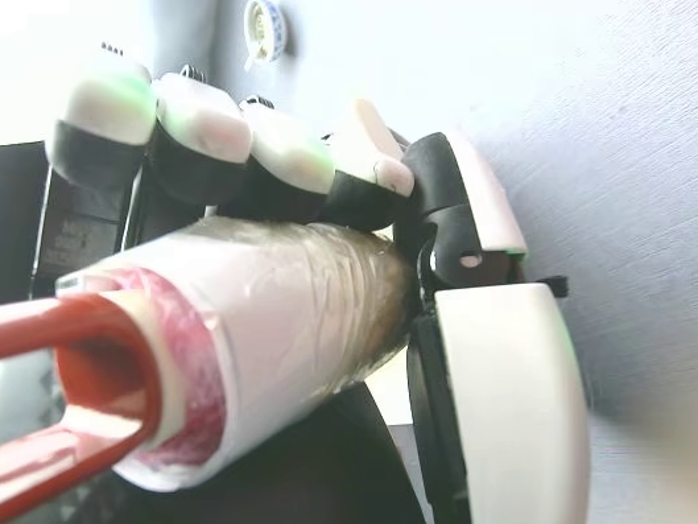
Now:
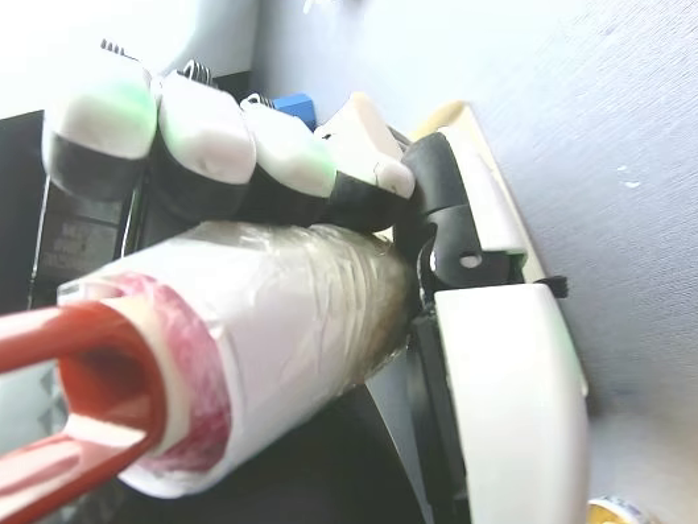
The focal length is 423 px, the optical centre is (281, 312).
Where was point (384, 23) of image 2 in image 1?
[313, 82]
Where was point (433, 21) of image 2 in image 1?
[349, 86]
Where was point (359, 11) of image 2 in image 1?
[294, 70]
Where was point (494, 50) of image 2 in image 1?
[394, 113]
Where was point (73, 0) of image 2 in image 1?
[39, 50]
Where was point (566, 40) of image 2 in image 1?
[444, 109]
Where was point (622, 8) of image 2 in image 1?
[478, 89]
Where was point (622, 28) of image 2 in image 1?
[480, 104]
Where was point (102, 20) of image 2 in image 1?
[66, 68]
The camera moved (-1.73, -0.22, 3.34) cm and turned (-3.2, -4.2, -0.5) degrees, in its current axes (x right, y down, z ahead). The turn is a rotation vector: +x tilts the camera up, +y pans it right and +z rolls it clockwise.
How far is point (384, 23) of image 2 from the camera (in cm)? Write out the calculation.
Same point in image 1: (313, 82)
Lens distortion: too large to triangulate
Depth by eye ≈ 24.5 cm
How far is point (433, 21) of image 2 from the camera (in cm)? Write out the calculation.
Same point in image 1: (349, 86)
Lens distortion: too large to triangulate
Depth by eye ≈ 21.2 cm
